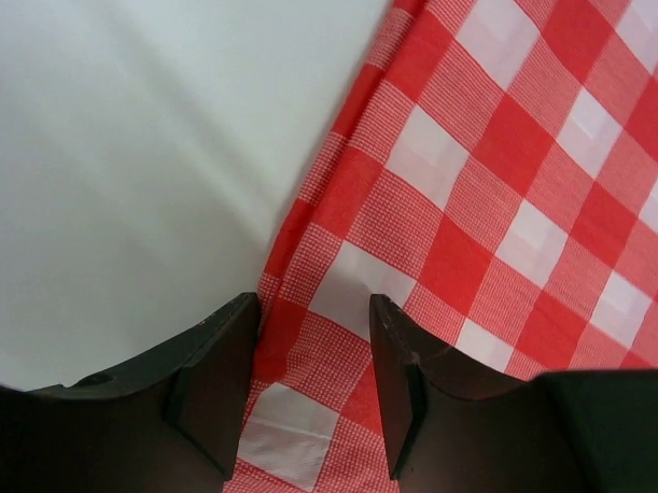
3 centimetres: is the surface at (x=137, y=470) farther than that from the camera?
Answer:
Yep.
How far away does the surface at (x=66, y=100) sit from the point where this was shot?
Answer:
13.3 centimetres from the camera.
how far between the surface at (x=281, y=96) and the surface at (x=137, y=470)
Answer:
About 12.6 centimetres.
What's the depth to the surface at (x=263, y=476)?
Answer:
Estimated at 14.6 centimetres.
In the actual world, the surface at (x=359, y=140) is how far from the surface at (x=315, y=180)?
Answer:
My estimate is 2.2 centimetres.
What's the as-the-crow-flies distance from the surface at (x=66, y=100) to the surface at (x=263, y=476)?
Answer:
Approximately 14.0 centimetres.
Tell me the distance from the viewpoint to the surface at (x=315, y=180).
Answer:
It's roughly 15.3 centimetres from the lens.
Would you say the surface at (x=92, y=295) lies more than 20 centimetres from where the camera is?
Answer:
Nope.
